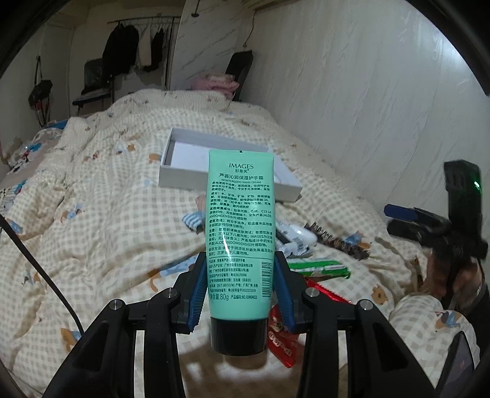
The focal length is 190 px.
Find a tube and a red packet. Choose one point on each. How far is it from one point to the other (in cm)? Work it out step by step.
Tube: pixel (240, 233), depth ≈ 10.7 cm
Red packet: pixel (283, 343), depth ≈ 11.3 cm
Difference in the image plane ≈ 9.3 cm
Depth difference = 11.3 - 10.7 = 0.6 cm
Straight-line distance = √(difference in the image plane² + depth difference²) = √(9.3² + 0.6²) = 9.3 cm
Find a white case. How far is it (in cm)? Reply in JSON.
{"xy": [302, 234], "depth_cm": 24.5}
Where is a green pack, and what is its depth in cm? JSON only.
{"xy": [318, 268], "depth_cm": 17.1}
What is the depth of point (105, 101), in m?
1.568
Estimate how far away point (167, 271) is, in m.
0.179
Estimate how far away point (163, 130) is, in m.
0.429
